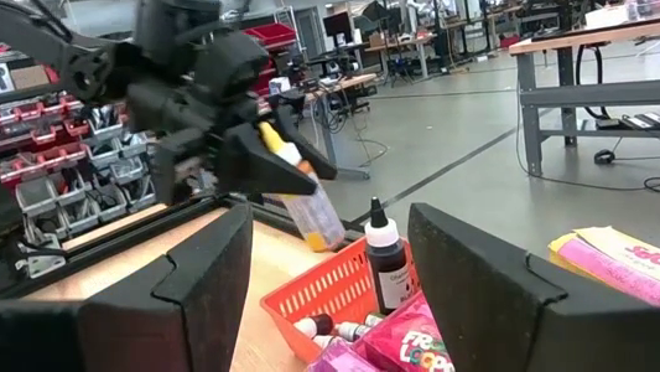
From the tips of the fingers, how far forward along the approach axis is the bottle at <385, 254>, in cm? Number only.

18.9

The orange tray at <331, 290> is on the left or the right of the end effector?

right

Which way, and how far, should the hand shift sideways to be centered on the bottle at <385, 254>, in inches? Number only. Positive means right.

2.7

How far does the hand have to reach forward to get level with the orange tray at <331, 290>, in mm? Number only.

215

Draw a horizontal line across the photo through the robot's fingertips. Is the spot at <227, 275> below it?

yes

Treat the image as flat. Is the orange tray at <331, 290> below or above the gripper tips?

below

